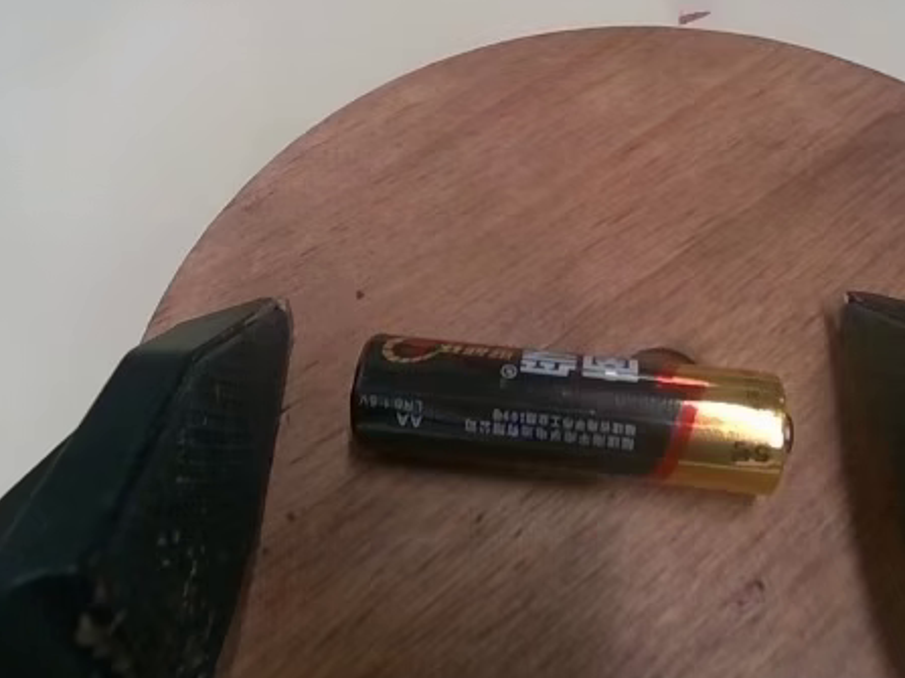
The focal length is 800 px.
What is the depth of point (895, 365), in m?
0.09
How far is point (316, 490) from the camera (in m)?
0.09
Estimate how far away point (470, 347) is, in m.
0.09
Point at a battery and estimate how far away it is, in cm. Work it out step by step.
Position in the image: (571, 411)
Edge pixels: (352, 383), (791, 431)
Apparent size = sqrt((791 - 352)^2 + (431 - 383)^2) = 442 px
Actual size ≈ 4.8 cm
Distance = focal length * actual size / apparent size = 800 * 4.8 / 442 = 8.7 cm
